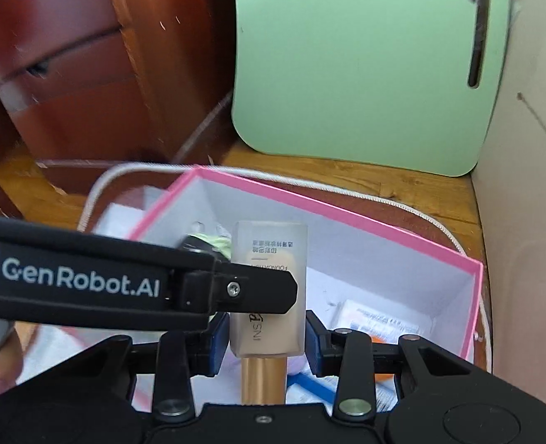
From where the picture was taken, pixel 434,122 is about 15 in away.
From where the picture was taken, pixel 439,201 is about 15 in away.
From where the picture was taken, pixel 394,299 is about 11 in away.
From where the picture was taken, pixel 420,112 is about 14 in away.
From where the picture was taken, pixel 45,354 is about 11 in away.
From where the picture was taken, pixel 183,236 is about 12 in away.
